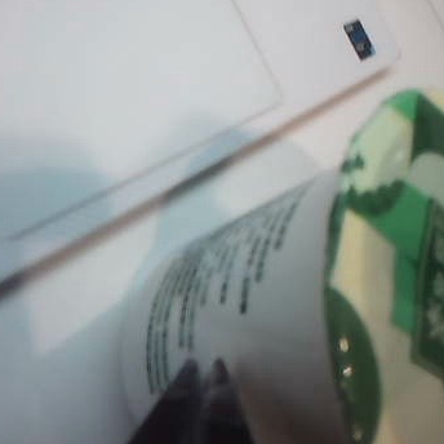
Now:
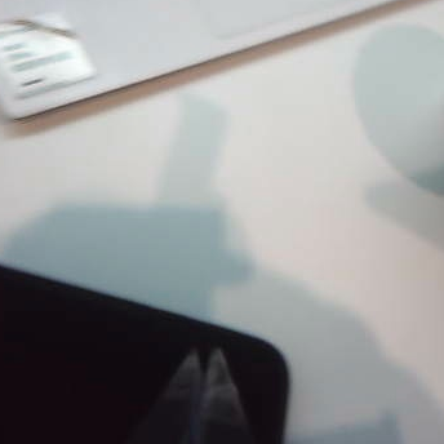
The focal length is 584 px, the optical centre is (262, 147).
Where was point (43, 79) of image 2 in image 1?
out of view
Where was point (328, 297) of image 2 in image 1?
out of view
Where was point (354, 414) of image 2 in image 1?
out of view
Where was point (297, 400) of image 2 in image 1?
out of view
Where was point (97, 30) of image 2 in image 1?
out of view
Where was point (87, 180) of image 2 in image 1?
out of view
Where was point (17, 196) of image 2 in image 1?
out of view
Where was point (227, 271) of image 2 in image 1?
out of view
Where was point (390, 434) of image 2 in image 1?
out of view
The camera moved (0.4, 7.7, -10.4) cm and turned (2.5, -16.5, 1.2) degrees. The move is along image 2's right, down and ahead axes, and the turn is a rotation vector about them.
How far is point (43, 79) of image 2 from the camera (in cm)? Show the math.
Match in image 1: out of view, so can't triangulate
Depth ~ 21.2 cm
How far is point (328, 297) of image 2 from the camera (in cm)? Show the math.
Match in image 1: out of view, so can't triangulate
Depth ~ 24.0 cm
